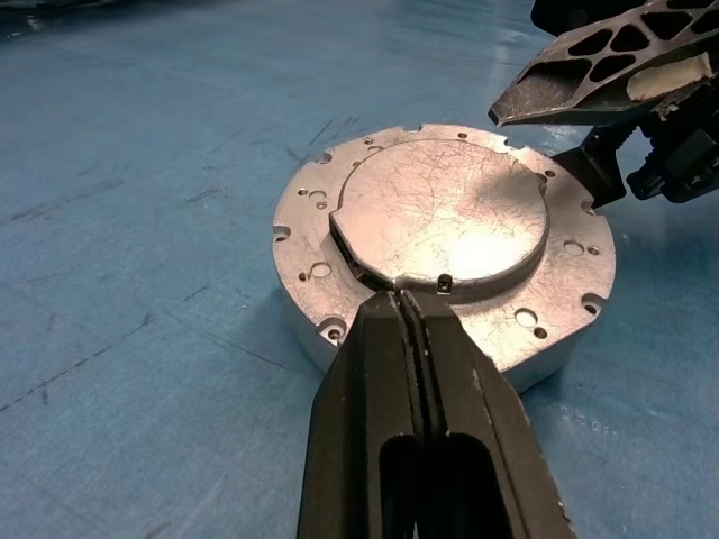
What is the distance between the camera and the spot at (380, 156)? 5.6 inches.
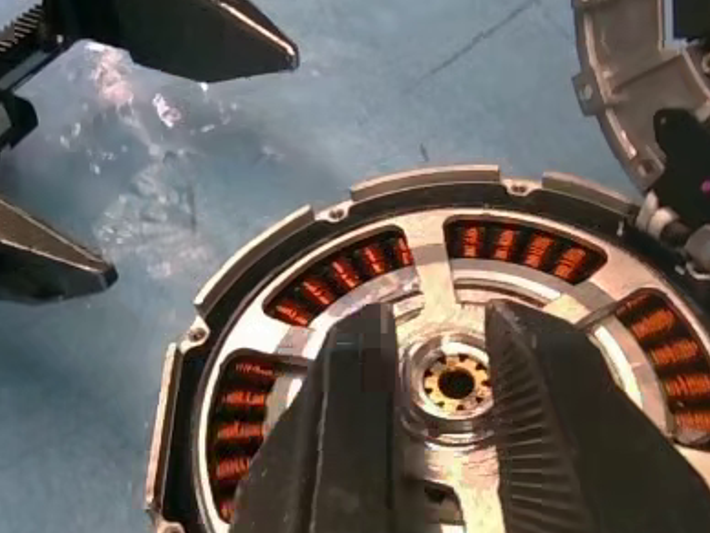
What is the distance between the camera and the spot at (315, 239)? 4.7 inches.
